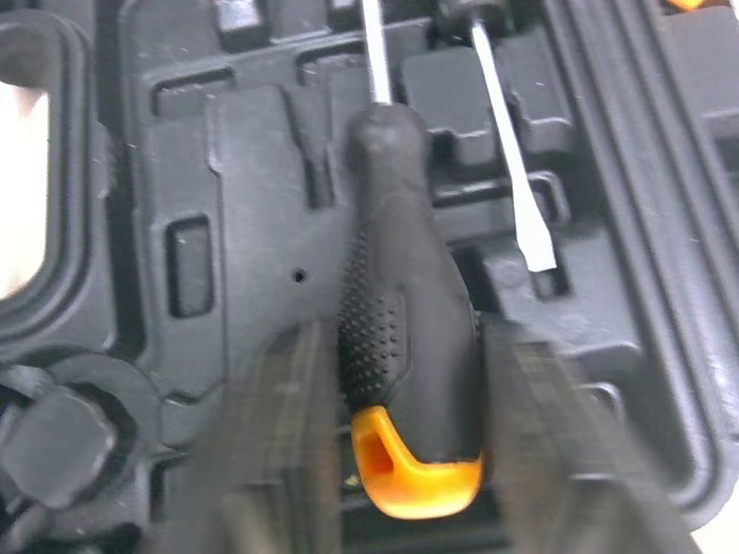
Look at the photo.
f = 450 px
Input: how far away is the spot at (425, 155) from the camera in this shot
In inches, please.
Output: 3.8 inches from the camera.
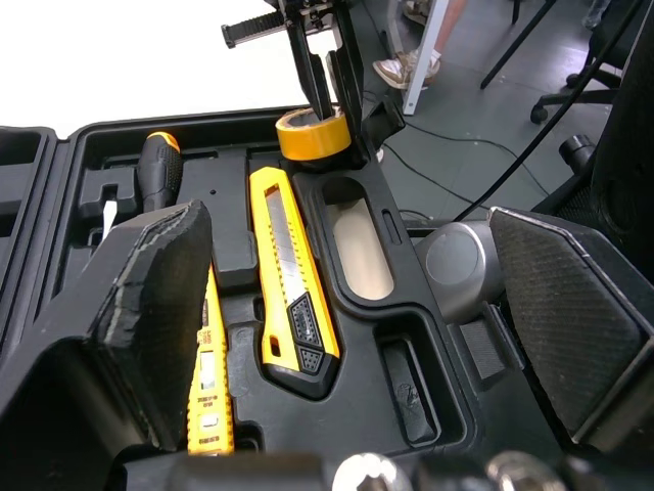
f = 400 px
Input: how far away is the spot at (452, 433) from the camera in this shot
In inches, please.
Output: 6.8 inches from the camera.
